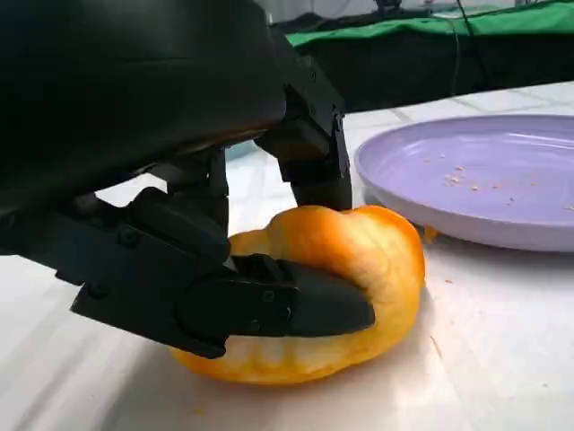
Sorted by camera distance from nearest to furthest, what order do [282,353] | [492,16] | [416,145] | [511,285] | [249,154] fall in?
[282,353] → [511,285] → [416,145] → [249,154] → [492,16]

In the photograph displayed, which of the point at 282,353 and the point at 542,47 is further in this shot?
the point at 542,47

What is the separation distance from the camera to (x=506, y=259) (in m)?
0.172

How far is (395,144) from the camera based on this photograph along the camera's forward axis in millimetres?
278

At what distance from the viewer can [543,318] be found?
0.450ft

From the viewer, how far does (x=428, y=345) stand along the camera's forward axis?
0.438ft

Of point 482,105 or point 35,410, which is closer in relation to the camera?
point 35,410

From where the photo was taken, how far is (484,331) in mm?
135

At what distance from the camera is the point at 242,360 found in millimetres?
116

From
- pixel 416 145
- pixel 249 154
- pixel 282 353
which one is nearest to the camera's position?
pixel 282 353

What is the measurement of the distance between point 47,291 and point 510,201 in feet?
0.916

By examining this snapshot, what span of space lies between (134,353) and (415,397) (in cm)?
11.3

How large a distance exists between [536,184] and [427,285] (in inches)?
5.07

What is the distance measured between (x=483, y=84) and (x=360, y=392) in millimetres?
875

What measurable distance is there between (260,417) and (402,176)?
0.193 meters

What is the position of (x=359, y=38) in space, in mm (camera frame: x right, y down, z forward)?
(151, -401, 785)

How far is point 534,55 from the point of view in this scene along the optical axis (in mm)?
768

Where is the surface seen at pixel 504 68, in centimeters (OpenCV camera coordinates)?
(47.7, -33.3, 78.3)

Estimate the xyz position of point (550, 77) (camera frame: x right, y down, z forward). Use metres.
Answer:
(0.581, -0.314, 0.785)

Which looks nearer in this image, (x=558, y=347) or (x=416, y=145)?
(x=558, y=347)

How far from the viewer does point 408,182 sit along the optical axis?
0.817 feet

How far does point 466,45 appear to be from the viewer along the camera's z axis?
2.522 feet

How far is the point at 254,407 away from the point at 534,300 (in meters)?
0.121
